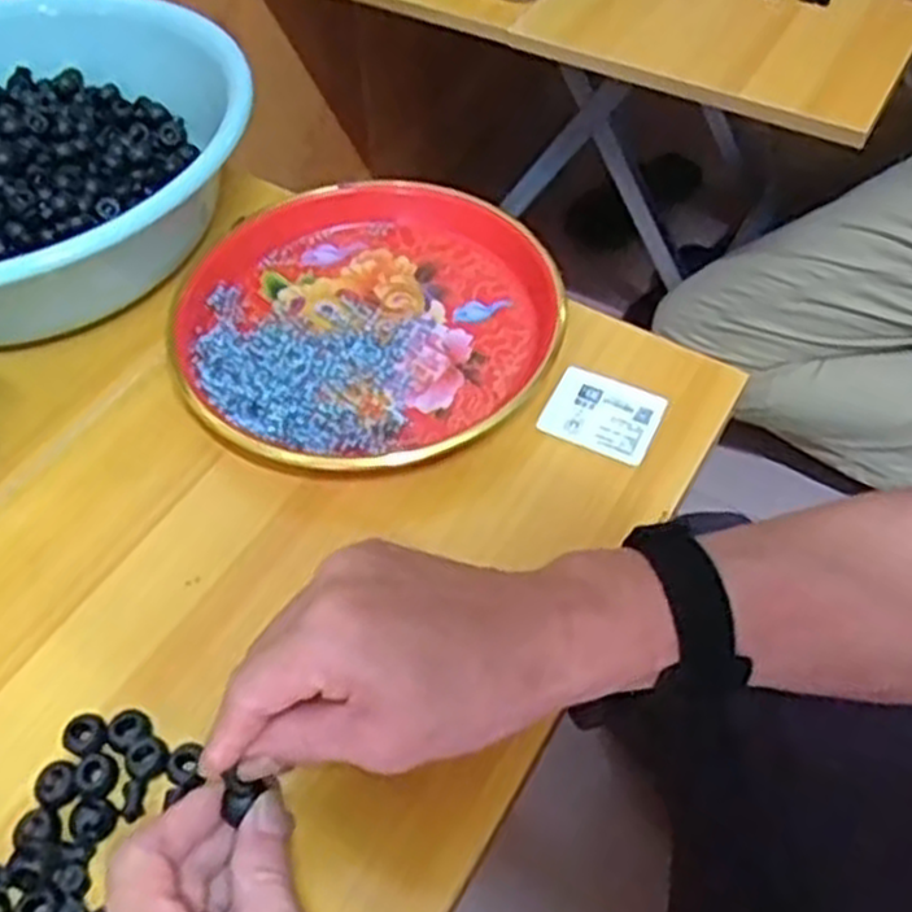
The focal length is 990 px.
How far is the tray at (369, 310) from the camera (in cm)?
59.2
